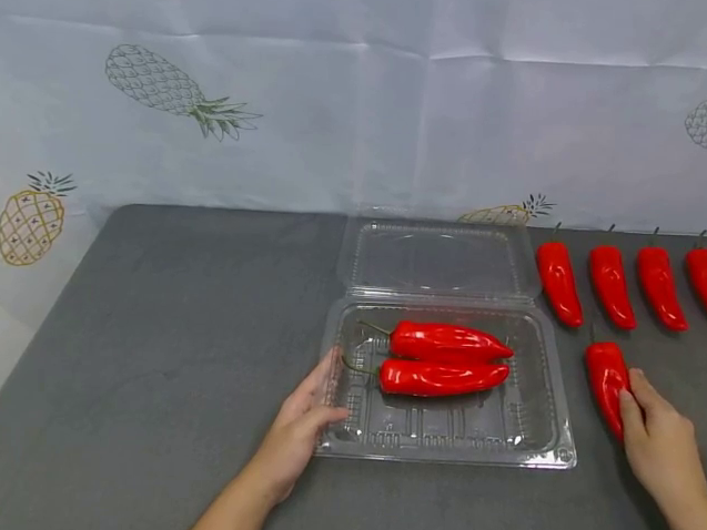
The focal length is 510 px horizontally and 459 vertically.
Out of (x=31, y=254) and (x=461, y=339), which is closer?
(x=461, y=339)

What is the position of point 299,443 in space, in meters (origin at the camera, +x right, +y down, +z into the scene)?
(-0.042, 0.160, 0.436)

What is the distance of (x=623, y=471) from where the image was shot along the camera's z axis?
479 mm

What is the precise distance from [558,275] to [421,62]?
31.3 centimetres

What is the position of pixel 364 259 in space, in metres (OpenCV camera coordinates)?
(0.015, -0.008, 0.629)

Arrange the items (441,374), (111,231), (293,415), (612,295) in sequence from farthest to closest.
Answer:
(111,231)
(612,295)
(441,374)
(293,415)

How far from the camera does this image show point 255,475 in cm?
43.2

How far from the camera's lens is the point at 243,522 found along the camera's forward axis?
16.50 inches

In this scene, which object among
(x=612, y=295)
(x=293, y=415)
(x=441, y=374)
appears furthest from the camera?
(x=612, y=295)

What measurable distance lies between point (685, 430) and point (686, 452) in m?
0.02

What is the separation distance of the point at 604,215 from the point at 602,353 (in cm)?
22.6

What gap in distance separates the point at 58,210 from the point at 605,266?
2.252 ft

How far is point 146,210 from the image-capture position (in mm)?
707

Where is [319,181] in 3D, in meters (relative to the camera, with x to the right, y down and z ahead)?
(-0.042, -0.118, 0.646)

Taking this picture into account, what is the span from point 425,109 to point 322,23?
0.14 meters

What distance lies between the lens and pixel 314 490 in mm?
476

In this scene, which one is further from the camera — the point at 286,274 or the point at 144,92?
the point at 286,274

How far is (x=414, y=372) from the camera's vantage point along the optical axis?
516 millimetres

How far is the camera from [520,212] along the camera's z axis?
66.1cm

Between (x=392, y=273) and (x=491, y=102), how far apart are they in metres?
0.25

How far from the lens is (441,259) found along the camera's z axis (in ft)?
2.19

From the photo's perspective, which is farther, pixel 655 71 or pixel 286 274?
pixel 286 274

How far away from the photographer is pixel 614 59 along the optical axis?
0.47 meters
